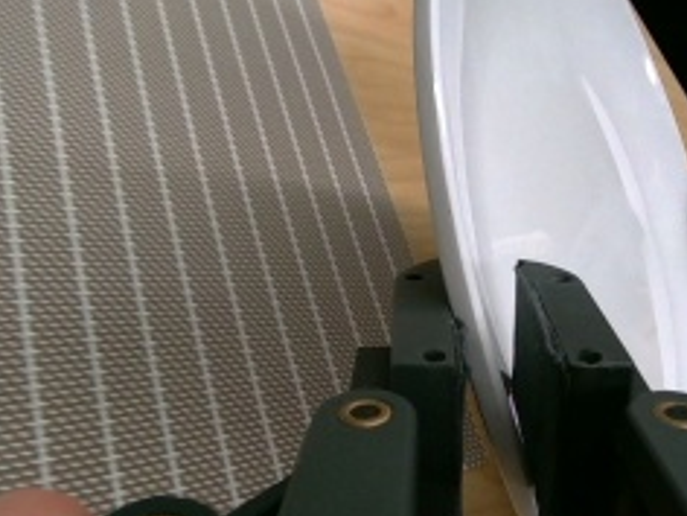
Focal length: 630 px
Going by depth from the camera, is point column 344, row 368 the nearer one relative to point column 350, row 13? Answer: Yep.
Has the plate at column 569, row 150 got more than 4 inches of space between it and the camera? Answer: Yep.
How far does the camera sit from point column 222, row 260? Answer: Approximately 7.3 inches.
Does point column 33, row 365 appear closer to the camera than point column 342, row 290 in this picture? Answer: Yep.
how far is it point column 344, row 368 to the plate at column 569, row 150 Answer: Approximately 3.6 inches.
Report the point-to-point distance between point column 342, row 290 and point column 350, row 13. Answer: Approximately 5.9 inches.
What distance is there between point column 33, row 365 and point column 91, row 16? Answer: Approximately 4.5 inches.
